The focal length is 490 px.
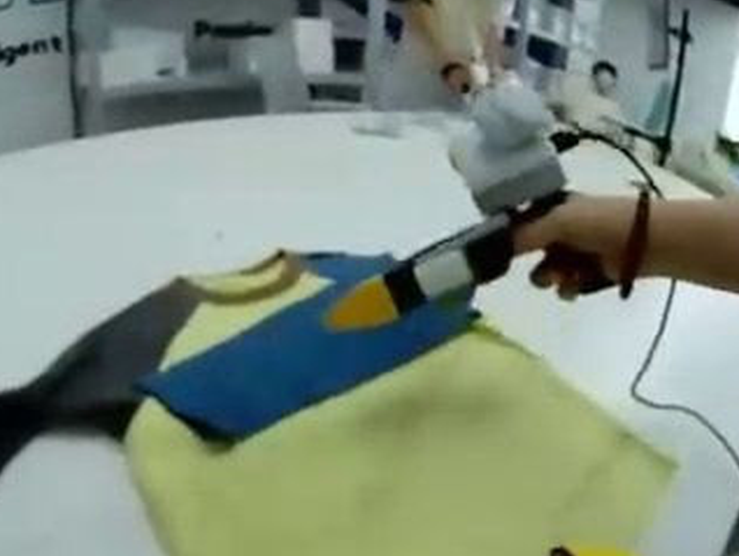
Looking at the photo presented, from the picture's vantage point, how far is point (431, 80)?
1573 millimetres

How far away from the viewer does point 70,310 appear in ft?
1.284

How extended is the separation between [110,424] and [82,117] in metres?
2.486

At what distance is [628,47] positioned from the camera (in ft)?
14.077

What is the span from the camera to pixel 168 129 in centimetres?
98.7

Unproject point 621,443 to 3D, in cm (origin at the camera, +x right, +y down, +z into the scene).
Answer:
(22.2, 12.8, 36.5)

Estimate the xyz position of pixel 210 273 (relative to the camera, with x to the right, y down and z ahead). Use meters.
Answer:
(-0.160, -0.006, 0.482)

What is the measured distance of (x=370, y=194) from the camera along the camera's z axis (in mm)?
757

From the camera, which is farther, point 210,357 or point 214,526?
point 210,357

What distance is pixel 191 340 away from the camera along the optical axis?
381 millimetres

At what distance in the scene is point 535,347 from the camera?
46.6 cm

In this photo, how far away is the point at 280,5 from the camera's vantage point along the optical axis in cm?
272.5

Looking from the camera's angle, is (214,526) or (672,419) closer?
(214,526)

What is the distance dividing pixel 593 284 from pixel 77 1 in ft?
8.476

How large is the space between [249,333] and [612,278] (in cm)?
28.5

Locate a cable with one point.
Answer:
(658, 336)

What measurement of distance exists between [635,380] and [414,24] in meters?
1.457

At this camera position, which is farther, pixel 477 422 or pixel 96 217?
pixel 96 217
